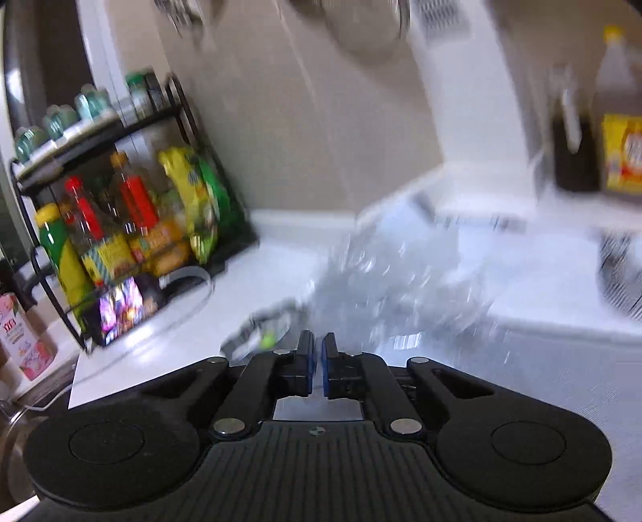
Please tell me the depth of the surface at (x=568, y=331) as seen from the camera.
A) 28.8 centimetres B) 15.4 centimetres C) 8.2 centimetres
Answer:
B
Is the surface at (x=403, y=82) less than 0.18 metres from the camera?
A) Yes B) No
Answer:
B
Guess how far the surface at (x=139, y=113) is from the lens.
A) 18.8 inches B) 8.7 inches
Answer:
A
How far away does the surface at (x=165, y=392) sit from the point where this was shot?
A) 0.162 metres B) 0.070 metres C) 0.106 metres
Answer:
B
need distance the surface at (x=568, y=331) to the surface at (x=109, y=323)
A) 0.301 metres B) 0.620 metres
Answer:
B
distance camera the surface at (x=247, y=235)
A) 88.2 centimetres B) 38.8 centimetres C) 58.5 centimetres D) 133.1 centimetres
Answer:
C
